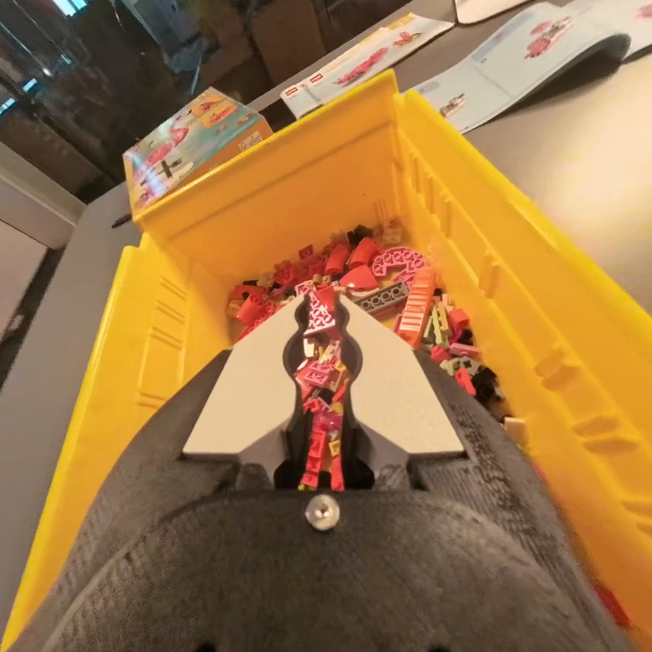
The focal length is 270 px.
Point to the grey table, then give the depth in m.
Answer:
(42,335), 0.411 m

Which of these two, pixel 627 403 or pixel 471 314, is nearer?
pixel 627 403

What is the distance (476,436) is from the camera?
0.068 meters

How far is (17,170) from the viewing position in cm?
240.6

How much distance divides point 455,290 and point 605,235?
4.13 inches

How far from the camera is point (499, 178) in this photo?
0.102 m

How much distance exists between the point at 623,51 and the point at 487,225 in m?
0.280

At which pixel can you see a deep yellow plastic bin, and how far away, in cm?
[282, 197], 22.0 cm

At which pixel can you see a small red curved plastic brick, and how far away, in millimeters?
(326,300), 216 millimeters

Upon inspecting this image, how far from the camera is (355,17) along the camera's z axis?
8.089 ft

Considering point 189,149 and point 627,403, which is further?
point 189,149

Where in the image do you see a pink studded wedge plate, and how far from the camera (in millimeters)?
(319, 319), 208 millimeters

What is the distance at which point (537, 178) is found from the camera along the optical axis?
0.704 ft

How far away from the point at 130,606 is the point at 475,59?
475mm

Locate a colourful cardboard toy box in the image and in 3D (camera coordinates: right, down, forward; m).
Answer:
[190, 141], at (-0.178, -0.242, 0.359)

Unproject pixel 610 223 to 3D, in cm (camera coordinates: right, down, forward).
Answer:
(18.5, -6.7, 17.8)

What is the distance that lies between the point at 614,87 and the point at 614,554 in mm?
336

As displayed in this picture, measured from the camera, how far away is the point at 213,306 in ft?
0.826

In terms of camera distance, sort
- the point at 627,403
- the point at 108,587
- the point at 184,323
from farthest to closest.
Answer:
the point at 184,323
the point at 627,403
the point at 108,587

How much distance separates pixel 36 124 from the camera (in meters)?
2.455

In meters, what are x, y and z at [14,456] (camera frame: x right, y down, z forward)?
(-0.348, 0.145, 0.306)

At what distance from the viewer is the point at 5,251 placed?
2.366 meters
